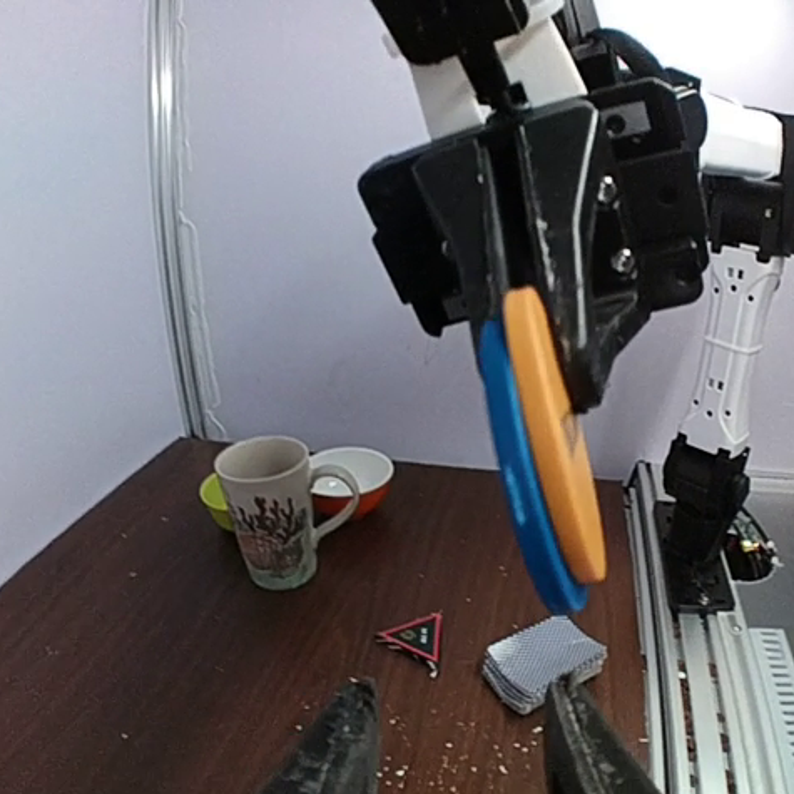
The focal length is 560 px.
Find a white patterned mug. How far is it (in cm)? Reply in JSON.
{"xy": [263, 510], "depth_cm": 49.2}
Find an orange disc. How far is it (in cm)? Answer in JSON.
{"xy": [557, 435], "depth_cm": 6.8}
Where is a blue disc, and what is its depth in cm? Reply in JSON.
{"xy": [564, 594], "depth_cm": 7.1}
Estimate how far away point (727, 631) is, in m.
0.476
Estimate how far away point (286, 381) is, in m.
0.864
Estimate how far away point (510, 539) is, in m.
0.633
